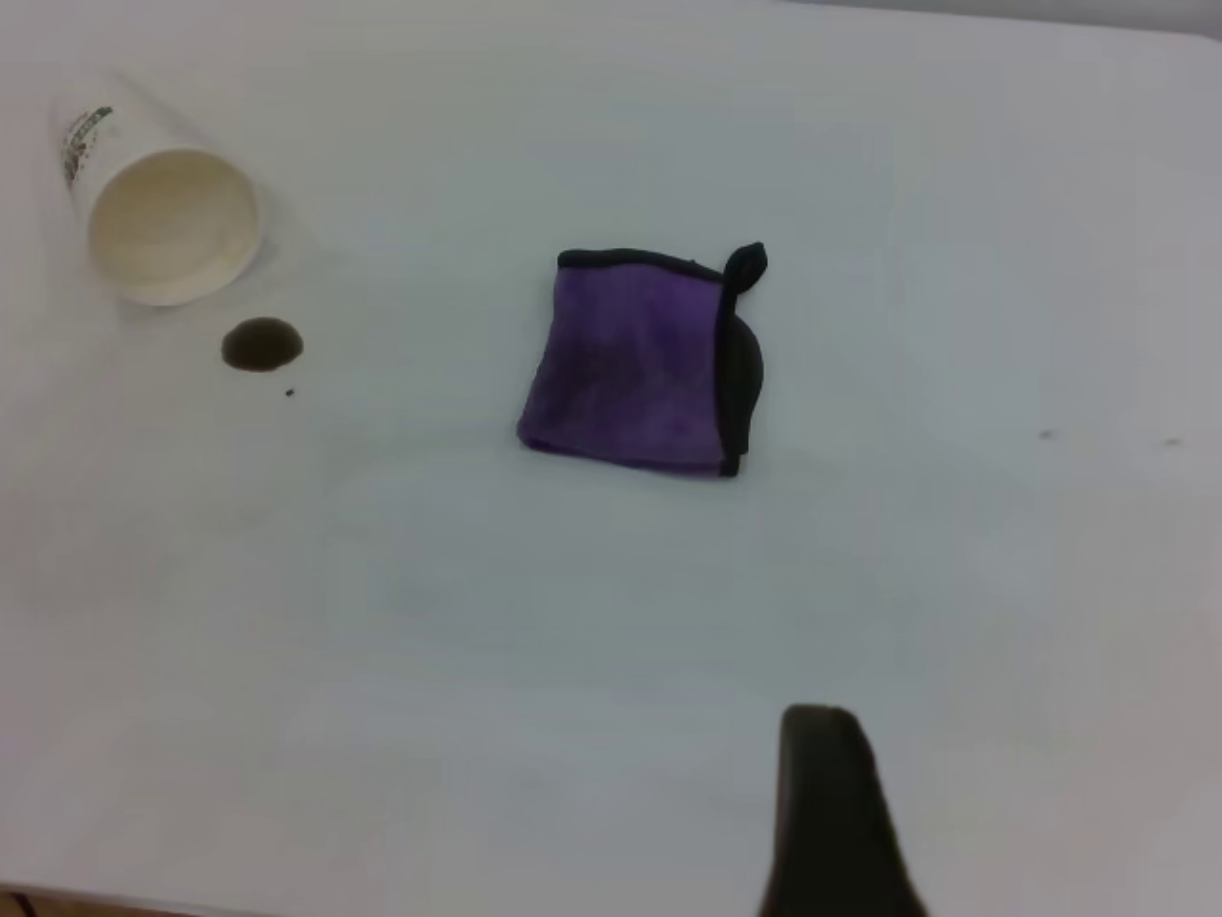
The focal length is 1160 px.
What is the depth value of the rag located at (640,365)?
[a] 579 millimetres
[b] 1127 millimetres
[a]
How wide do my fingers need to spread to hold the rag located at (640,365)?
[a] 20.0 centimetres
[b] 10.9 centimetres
[b]
